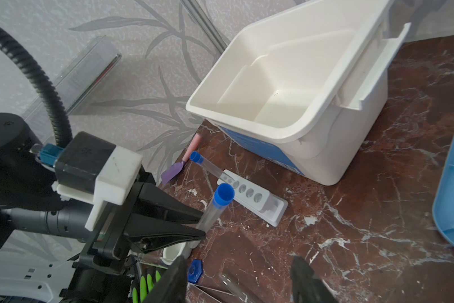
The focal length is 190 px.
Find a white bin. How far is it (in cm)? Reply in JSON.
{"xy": [293, 90], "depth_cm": 49.0}
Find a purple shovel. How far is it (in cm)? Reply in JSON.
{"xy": [169, 173], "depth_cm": 65.4}
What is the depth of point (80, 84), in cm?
50.1
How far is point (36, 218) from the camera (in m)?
0.192
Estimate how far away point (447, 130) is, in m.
0.256
